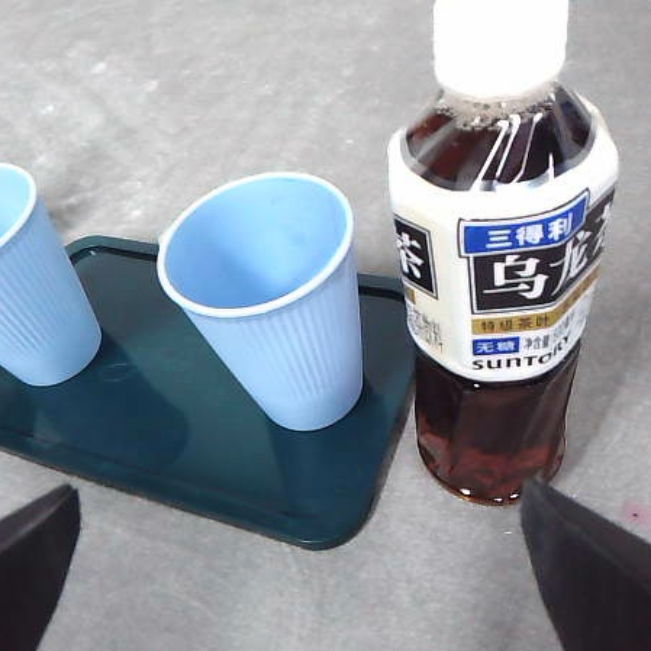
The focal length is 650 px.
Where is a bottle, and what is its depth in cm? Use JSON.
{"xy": [502, 177], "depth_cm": 16.3}
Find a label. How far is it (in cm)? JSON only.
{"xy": [499, 264], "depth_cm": 17.5}
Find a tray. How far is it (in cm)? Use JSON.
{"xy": [154, 421], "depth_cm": 35.5}
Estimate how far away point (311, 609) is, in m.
0.282
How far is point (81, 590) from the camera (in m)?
0.310
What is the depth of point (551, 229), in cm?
16.6
